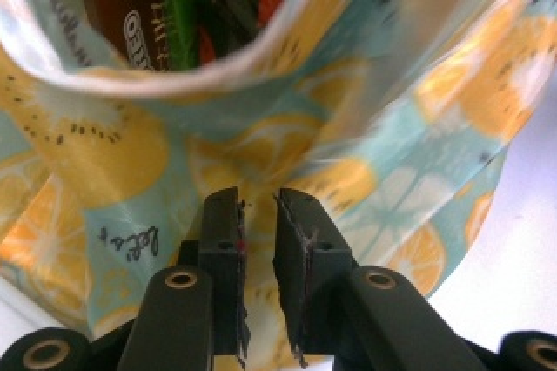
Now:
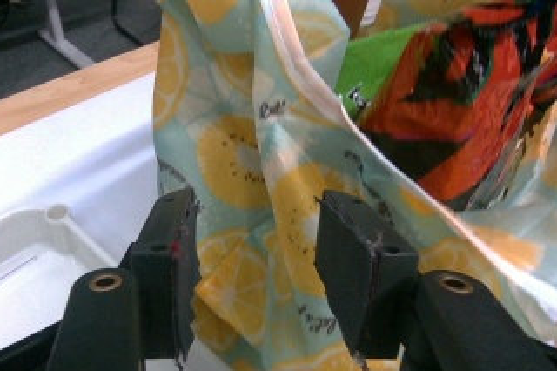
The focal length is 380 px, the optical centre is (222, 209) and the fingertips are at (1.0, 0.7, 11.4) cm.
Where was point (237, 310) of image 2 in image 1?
[65, 265]
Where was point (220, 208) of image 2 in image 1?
out of view
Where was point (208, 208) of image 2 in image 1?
out of view
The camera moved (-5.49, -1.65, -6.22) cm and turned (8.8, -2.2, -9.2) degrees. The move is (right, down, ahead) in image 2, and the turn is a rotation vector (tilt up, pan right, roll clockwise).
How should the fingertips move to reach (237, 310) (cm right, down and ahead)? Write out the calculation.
In image 1: (65, 265)
Lens distortion: small
Corrected for the turn = (65, 265) rotated by (-8.8, 2.2, 9.2) degrees = (66, 299)
Disparity in x = 66 − 237 = -171 px
Pixels from centre = 66 − 222 = -156 px
Depth = (focal length × move right − pixels from centre × move ahead) / disparity = (380 × (-5.49) − (-156) × (-6.22)) / (-171) = (-2086.2 − 970.32) / (-171) = -3056.52 / (-171) = 17.9 cm
Right of the camera = (x − centre x) × depth / focal length = (237 − 222) × 17.9 / 380 = 0.7 cm
Down from the camera = (y − centre y) × depth / focal length = (310 − 209) × 17.9 / 380 = 4.8 cm
Offset = (right, down, depth) − fingertips = (0.7, 4.8, 17.9) − (1.0, 0.7, 11.4) = (-0.3, 4.1, 6.5) cm
Would the fingertips close on that exact spot? no
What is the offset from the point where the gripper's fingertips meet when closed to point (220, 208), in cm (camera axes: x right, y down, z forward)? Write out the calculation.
In image 1: out of view, so can't triangulate
Depth by eye ≈ 16.7 cm
Right of the camera = (x − centre x) × depth / focal length = (220 − 222) × 16.7 / 380 = -0.1 cm
Down from the camera = (y − centre y) × depth / focal length = (208 − 209) × 16.7 / 380 = 0.0 cm
Offset = (right, down, depth) − fingertips = (-0.1, 0.0, 16.7) − (1.0, 0.7, 11.4) = (-1.1, -0.7, 5.3) cm
Would the fingertips close on that exact spot? no
